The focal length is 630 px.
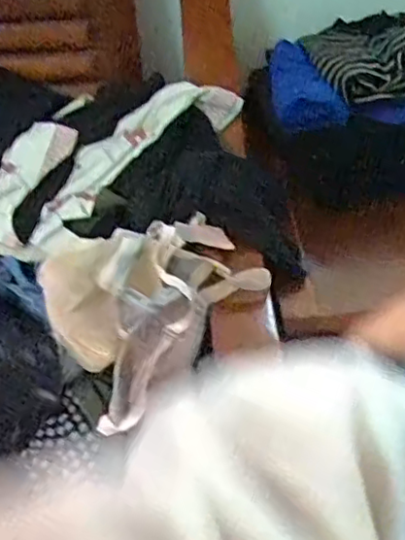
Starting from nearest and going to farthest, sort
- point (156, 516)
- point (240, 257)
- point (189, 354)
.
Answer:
point (156, 516) → point (189, 354) → point (240, 257)

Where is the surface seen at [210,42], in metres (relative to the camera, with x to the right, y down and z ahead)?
(0.012, -0.336, 0.918)

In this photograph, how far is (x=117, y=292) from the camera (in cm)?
69.7

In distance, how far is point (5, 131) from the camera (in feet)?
3.046

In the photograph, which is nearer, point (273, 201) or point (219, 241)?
point (219, 241)

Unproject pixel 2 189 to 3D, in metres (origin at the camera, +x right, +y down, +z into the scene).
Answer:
(-0.264, -0.107, 0.853)

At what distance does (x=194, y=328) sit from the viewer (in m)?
0.723

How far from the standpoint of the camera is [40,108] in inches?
35.71

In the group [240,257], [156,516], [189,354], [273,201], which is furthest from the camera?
[273,201]

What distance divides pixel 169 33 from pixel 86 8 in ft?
0.411

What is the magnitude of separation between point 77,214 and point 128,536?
0.755 m

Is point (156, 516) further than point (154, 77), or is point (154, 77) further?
point (154, 77)

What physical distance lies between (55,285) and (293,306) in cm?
32.6

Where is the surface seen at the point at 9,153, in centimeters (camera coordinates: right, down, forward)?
(-25.7, -15.5, 85.5)

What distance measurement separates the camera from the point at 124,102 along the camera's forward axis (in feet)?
3.021

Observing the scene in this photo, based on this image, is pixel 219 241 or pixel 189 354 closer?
pixel 189 354

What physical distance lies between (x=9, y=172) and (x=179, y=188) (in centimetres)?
22.6

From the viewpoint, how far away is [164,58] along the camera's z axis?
901 millimetres

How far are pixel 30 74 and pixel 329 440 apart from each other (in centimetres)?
82.8

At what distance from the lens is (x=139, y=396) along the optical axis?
705 millimetres

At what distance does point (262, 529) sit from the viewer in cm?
13.7

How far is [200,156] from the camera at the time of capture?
878 millimetres

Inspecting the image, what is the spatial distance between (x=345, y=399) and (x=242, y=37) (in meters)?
0.857
